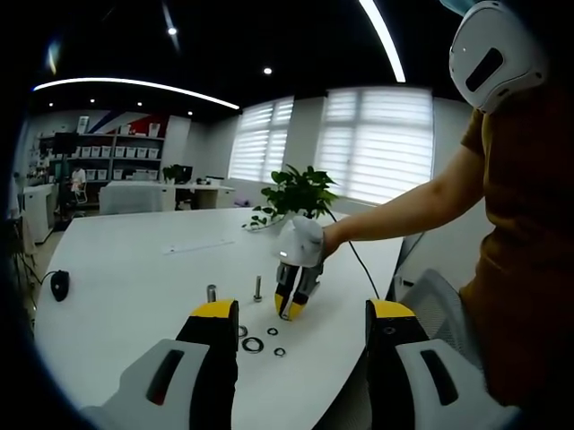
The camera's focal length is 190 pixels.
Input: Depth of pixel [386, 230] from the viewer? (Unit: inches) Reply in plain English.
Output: The depth of pixel [386, 230] is 12.4 inches.
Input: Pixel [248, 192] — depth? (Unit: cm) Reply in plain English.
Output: From the lens, pixel [248, 192] is about 364.9 centimetres away.
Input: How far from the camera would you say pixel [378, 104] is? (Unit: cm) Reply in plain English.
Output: Measured from the camera, pixel [378, 104] is 209.6 centimetres away.
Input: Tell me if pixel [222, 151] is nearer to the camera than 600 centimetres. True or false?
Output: True
